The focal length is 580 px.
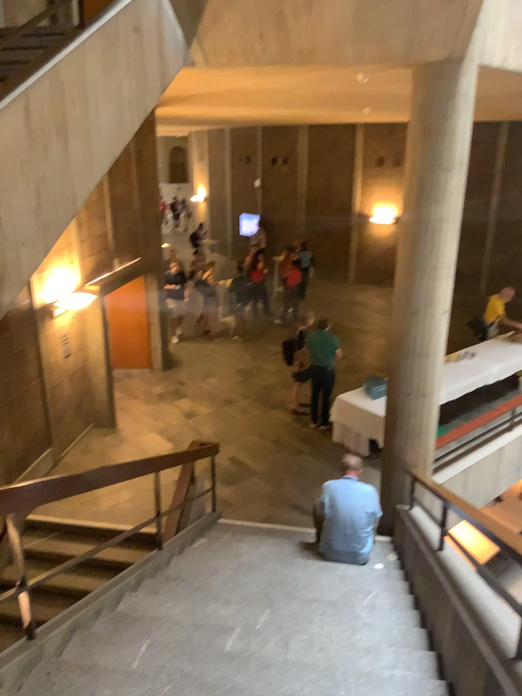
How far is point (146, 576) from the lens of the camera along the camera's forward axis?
3.90 metres

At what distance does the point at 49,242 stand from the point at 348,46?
3.08 m

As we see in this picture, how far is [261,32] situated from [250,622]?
4323mm

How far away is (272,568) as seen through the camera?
4.35m

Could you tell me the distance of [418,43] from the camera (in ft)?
14.5

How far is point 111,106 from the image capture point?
3.53 m

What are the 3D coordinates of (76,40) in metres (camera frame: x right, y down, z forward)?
(-0.98, -1.60, 3.08)

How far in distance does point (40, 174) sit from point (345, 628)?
2935 mm

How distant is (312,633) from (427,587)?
852mm

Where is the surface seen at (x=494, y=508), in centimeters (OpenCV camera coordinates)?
(108, 77, 265)

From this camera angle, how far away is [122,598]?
3.43 metres

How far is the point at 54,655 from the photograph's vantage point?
107 inches

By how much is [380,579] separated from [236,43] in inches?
173

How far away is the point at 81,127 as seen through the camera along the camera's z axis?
125 inches

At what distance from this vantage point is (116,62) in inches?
139

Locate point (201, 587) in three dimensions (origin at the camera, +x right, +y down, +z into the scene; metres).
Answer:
(-0.39, 1.63, 3.81)

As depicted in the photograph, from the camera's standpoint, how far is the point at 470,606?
2805 mm
